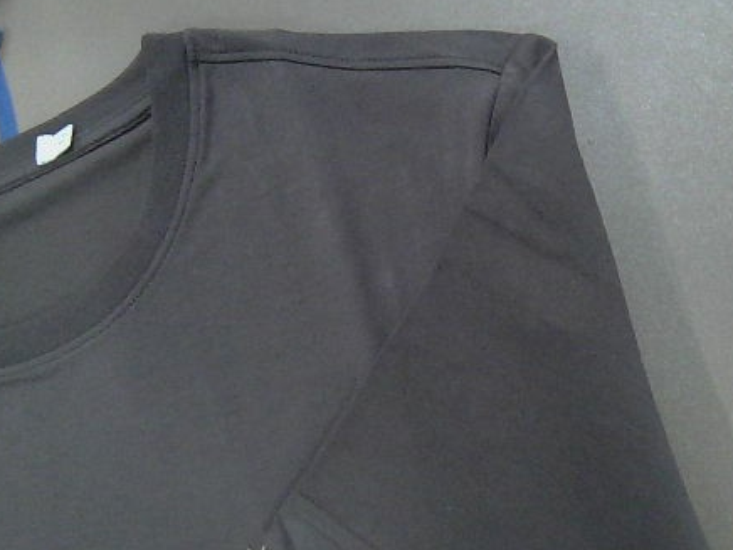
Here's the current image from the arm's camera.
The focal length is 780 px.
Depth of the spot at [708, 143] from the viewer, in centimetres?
Roughly 24.8 centimetres.
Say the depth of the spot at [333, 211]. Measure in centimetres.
Roughly 28.9 centimetres.
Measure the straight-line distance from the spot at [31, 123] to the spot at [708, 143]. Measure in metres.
Roughly 0.275 metres.
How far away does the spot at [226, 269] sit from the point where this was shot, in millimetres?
Roughly 301 millimetres.
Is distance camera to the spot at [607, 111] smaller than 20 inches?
Yes.
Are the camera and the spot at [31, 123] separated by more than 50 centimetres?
No.
